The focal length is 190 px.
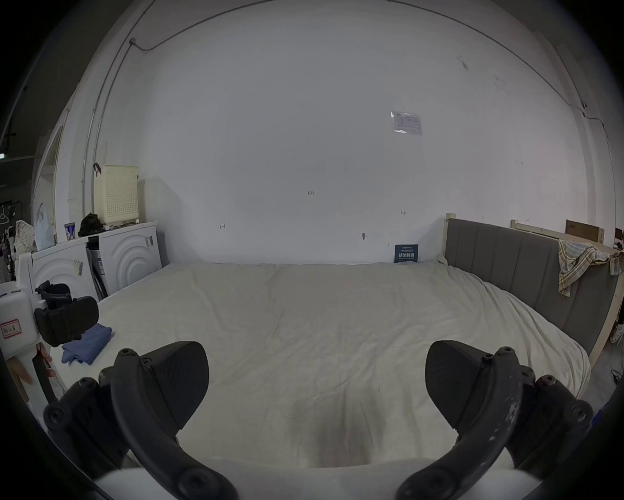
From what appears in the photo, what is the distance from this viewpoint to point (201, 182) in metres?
1.25

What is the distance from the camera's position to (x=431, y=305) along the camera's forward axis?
0.62 meters

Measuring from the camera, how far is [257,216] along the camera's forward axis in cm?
127.1

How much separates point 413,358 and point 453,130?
1.54m

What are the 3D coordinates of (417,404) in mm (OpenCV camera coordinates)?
(211, 316, 273)

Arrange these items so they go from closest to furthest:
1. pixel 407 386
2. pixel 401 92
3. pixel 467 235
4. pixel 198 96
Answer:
pixel 407 386 → pixel 467 235 → pixel 401 92 → pixel 198 96

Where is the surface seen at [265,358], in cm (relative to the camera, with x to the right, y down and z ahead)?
(-12.1, 28.0, 44.4)

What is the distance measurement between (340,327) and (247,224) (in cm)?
98.6

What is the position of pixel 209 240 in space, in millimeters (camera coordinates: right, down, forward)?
(-775, -72, 1338)

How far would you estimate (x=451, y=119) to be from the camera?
38.83 inches

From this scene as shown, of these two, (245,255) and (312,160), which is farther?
(245,255)

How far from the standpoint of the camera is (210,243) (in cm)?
134.2

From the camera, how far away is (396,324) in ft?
1.82

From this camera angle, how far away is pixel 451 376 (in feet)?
0.18

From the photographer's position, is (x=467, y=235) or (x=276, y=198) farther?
(x=276, y=198)

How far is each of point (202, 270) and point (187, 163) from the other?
85.5 cm

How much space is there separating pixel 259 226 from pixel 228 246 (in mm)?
289

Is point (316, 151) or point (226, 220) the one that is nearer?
point (316, 151)

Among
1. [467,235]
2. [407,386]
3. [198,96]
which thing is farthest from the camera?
[198,96]

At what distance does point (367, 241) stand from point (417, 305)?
659 millimetres

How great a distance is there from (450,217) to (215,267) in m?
1.60

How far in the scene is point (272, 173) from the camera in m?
1.20

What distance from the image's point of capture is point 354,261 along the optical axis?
1.28 m
